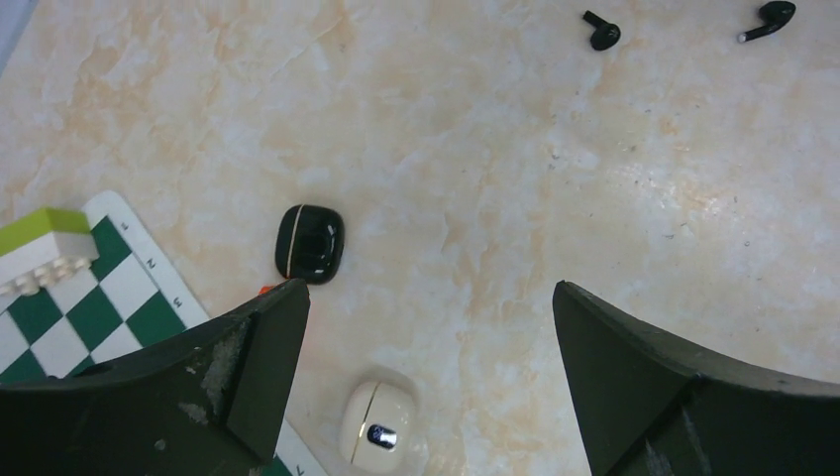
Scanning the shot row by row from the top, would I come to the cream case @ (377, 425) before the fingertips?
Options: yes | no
no
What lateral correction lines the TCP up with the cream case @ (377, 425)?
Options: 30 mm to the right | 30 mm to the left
30 mm to the left
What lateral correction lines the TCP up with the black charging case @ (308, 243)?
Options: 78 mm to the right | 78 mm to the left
78 mm to the left
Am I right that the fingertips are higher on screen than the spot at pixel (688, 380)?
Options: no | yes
yes
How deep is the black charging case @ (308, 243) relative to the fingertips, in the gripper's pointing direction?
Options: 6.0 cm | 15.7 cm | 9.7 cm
9.7 cm
